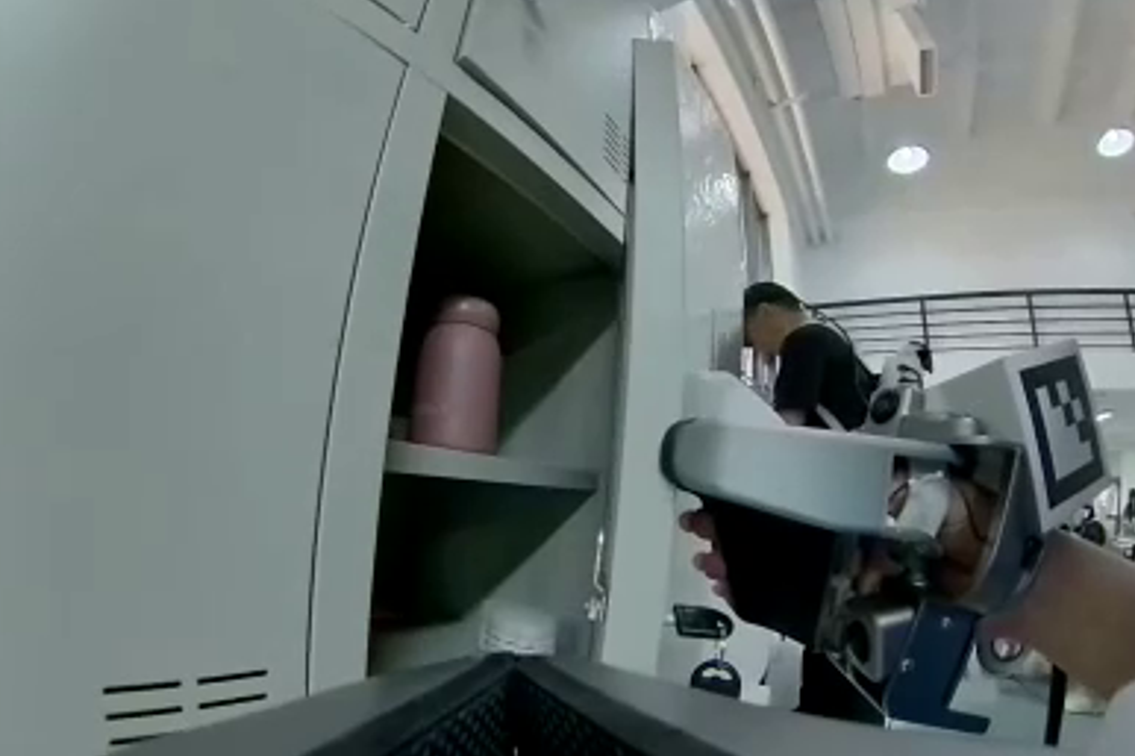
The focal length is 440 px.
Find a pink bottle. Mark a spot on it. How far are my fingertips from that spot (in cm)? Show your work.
Where the fingertips would meet: pixel (548, 648), depth ≈ 11.0 cm
Pink bottle: pixel (463, 363), depth ≈ 36.3 cm
Forward = object depth − fingertip depth = 36.3 − 11.0 = 25.3 cm
Right of the fingertips ≈ -5.4 cm
Down from the fingertips ≈ -12.1 cm
Straight-line distance = √(forward² + right² + down²) = √(25.3² + (-5.4)² + (-12.1)²) = 28.6 cm
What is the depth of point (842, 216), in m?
5.092
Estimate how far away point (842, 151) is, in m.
4.245
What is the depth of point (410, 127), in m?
0.211
